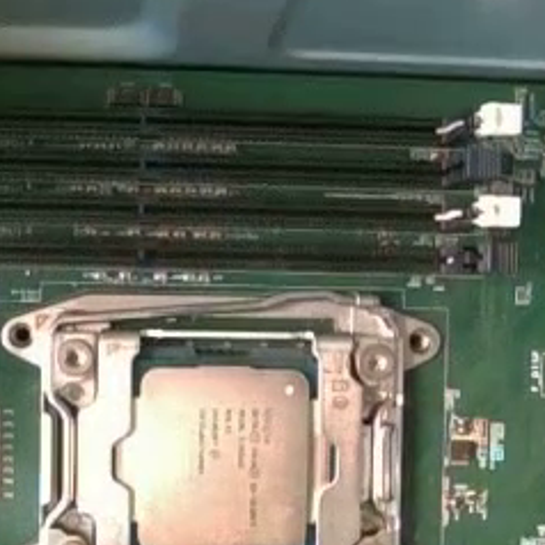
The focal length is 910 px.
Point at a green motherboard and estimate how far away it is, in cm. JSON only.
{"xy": [488, 314], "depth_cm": 21.7}
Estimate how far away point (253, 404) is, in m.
0.206
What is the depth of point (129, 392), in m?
0.205
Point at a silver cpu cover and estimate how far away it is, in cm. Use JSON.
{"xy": [214, 459], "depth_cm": 20.5}
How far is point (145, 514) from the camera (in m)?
0.206
